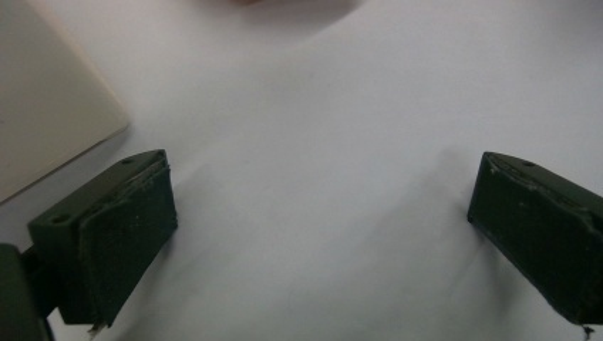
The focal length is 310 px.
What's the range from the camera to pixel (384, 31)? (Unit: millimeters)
Approx. 131 millimeters

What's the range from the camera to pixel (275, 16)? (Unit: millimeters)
Approx. 133 millimeters

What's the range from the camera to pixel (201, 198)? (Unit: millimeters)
Approx. 100 millimeters

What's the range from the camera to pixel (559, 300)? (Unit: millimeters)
Approx. 63 millimeters

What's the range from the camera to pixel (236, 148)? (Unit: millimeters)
Approx. 107 millimeters

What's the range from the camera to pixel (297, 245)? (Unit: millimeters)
Approx. 95 millimeters

